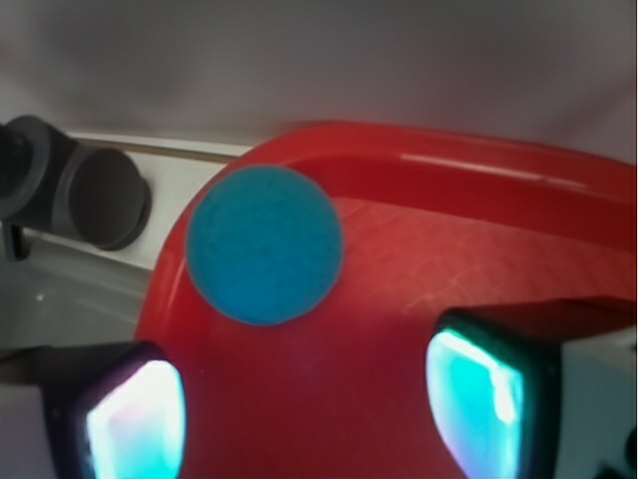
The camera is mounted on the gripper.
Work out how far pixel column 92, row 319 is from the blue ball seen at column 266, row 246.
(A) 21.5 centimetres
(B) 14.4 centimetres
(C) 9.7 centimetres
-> C
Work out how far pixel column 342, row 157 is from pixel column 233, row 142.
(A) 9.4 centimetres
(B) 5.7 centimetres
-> B
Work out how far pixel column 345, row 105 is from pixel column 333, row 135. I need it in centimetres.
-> 1.0 centimetres
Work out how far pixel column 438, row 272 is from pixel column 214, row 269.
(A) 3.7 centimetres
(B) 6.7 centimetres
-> B
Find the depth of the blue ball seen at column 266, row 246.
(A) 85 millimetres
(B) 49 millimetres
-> A
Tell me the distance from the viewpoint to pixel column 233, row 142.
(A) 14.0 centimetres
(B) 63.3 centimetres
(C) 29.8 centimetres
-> A
